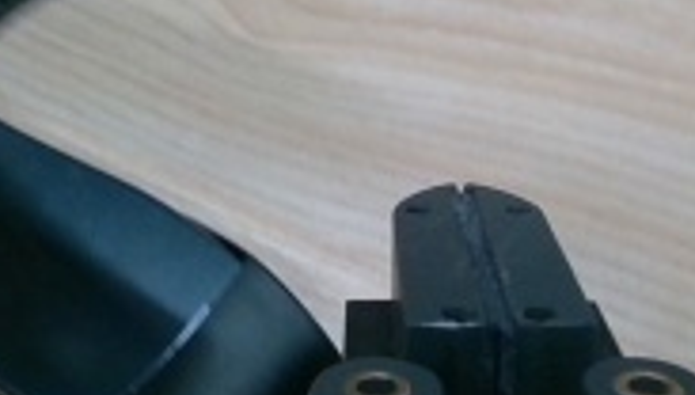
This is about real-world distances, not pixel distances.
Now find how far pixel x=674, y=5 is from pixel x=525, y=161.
6.5 centimeters
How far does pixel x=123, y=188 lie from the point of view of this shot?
17.7 centimeters
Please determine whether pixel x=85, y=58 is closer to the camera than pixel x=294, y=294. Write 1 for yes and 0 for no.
0
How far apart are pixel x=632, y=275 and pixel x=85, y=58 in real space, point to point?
15.5 centimeters
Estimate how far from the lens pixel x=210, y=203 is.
18.9 centimeters
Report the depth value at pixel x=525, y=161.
18.2 centimeters
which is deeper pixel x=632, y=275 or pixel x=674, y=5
pixel x=674, y=5
